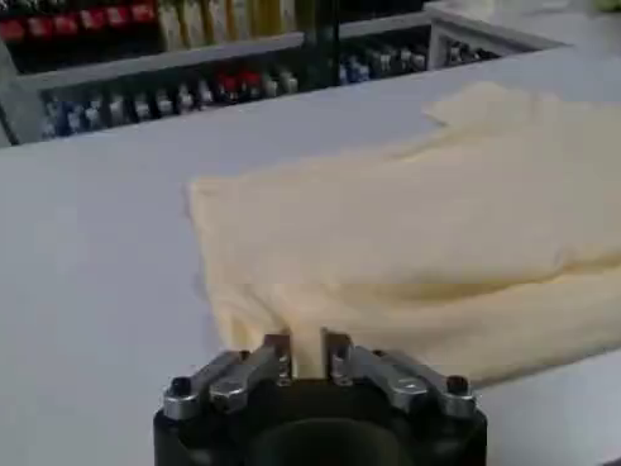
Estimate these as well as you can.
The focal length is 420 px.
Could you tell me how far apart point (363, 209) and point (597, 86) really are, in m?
0.477 meters
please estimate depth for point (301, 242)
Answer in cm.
37.5 centimeters
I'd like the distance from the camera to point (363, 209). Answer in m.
0.412 meters
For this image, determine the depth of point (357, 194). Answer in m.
0.436 meters
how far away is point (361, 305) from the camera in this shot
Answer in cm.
30.3 centimeters
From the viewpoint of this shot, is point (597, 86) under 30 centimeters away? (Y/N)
N
